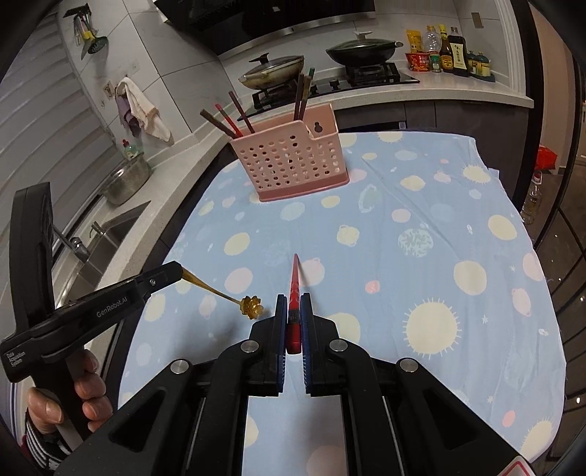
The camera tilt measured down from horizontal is 44°.
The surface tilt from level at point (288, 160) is 88°.
